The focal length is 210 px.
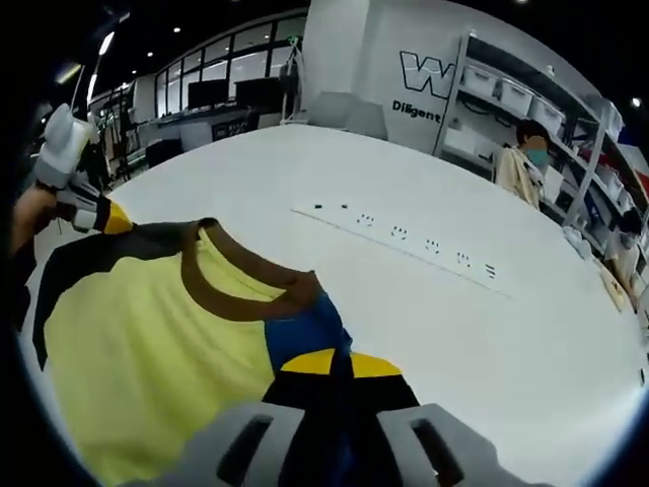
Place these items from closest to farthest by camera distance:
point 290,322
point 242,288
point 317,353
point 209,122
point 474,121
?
point 317,353, point 290,322, point 242,288, point 209,122, point 474,121

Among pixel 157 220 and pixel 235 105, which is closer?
pixel 157 220

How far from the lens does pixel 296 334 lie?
125mm

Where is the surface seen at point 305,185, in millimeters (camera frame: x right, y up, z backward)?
(-46, 104, -308)

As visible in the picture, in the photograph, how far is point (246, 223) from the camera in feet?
0.721

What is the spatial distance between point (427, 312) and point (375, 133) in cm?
183.8

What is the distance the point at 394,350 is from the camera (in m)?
0.135

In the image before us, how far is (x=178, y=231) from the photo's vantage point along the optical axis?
18.3 cm

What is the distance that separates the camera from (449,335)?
0.481 feet

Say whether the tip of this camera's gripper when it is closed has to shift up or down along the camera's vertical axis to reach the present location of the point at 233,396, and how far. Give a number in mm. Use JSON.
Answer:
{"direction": "down", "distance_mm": 27}

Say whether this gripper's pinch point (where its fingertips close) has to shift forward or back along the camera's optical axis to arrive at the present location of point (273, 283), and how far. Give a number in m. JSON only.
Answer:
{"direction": "forward", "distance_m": 0.028}

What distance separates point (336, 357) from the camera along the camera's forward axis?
10.3 centimetres

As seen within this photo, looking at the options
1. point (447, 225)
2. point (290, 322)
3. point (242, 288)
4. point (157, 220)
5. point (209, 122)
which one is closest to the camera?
point (290, 322)

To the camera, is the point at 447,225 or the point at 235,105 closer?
the point at 447,225

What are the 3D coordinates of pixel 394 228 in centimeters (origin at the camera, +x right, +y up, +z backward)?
(7.0, 3.0, -24.8)

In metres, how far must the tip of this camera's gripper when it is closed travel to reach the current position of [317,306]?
0.033

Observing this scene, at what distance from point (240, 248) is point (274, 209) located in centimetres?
8.0

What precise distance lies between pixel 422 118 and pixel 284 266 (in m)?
2.368

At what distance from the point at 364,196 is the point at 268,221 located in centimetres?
14.7

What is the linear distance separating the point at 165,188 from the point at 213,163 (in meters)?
0.120

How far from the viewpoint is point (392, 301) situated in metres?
0.167

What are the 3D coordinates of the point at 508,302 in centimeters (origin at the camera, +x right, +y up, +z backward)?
(19.2, -5.4, -17.8)

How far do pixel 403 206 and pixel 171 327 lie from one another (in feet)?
1.016

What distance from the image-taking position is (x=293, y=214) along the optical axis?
24.3 centimetres

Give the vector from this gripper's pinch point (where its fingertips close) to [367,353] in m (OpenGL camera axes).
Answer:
(0.010, -0.011, -0.004)

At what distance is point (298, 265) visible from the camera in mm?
184
